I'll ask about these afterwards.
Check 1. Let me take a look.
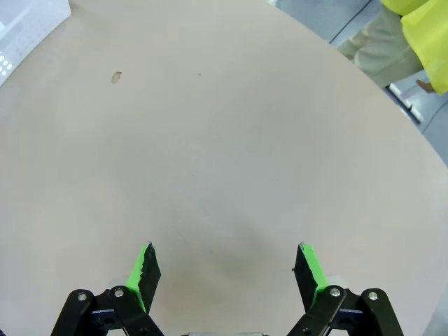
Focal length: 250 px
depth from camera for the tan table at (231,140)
10.4 inches.
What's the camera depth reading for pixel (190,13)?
11.3 inches.
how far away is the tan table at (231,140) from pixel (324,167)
4.4 inches.
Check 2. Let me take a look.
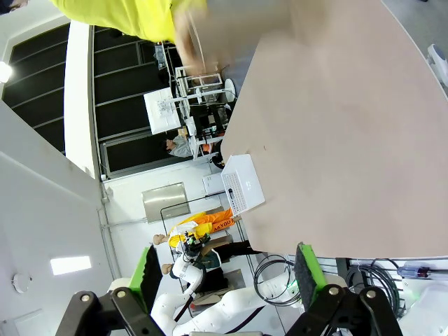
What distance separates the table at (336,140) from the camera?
18.0 inches.
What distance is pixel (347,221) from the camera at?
19.0 inches.
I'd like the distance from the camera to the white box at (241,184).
41.3 inches.
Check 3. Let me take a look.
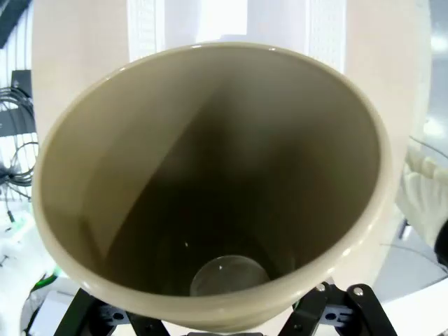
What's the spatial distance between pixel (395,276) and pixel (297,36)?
81.8 inches.
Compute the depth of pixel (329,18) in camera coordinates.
10.8 inches.
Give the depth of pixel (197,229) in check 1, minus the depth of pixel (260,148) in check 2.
-23.7 inches.
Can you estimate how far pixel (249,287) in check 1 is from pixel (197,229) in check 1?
3.2 inches.
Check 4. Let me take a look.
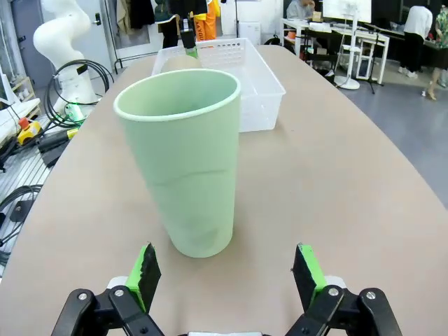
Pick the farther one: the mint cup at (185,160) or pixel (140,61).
Pixel (140,61).
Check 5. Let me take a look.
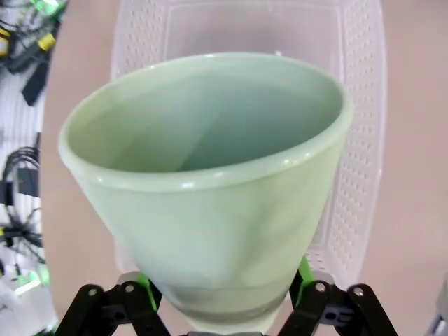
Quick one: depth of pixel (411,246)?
9.5 inches.
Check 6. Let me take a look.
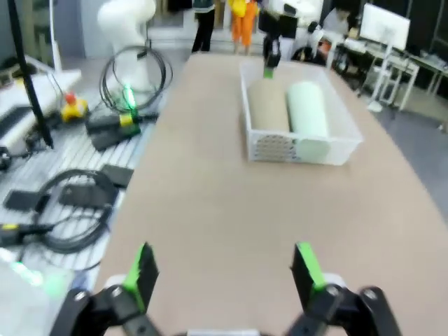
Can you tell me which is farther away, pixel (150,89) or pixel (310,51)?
Pixel (310,51).
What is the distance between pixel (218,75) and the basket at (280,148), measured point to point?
17.6 inches.
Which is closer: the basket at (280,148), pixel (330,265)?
Pixel (330,265).
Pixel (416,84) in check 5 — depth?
8.8 inches.
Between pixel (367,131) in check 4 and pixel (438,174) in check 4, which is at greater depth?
Pixel (438,174) in check 4.
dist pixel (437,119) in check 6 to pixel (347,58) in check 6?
77.9 inches.
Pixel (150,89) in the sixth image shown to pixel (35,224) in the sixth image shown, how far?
24.1 inches.
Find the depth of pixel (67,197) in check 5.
11.5 inches.
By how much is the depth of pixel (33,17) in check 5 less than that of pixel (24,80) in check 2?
130.3 inches.
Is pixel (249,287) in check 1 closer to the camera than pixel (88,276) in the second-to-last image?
Yes.
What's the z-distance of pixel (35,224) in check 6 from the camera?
17.0 inches.
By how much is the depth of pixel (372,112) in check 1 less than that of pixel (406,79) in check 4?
106.0 inches.
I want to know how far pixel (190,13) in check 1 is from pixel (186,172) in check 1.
8.4 inches.
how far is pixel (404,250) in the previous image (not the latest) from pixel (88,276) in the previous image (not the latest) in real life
16.3 inches.
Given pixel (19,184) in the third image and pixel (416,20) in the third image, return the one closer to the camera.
Pixel (416,20) in the third image.
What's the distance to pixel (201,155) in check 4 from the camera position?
5.9 inches.
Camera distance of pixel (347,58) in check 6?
91.9 inches.
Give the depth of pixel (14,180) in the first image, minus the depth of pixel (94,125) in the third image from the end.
-10.0 inches.
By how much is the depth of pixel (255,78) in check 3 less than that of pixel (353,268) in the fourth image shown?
4.9 inches.
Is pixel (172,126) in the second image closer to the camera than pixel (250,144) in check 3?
No.
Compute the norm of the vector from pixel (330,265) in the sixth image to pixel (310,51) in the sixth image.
134.1 inches.
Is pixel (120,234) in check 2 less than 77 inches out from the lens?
No.
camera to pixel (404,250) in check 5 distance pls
9.5 inches.
